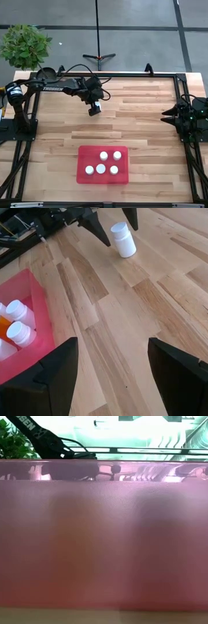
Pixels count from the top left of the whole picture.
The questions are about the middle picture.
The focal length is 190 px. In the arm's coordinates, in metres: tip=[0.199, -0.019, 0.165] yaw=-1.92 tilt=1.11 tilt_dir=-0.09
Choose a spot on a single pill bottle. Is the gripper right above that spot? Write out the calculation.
Single pill bottle: pixel (123, 239)
Spot straight below the gripper: (170, 409)
Error right in the image ~ -0.012 m
Error up in the image ~ 0.323 m
Image right, in the arm's axes = (cos(yaw), sin(yaw)) = (cos(-1.92), sin(-1.92)) = (-0.342, -0.940)
Image up, in the arm's axes = (-sin(yaw), cos(yaw)) = (0.940, -0.342)
Move = error right * image right + error up * image up = -0.012 * (-0.342, -0.940) + 0.323 * (0.940, -0.342) = (0.308, -0.099) m
New position = tip + move = (0.199, -0.019) + (0.308, -0.099) = (0.507, -0.118) m
Length of the move = sqrt(0.308**2 + (-0.099)**2) = 0.324 m
Lined up (within 0.02 m)? 0.324 >= 0.02, so no
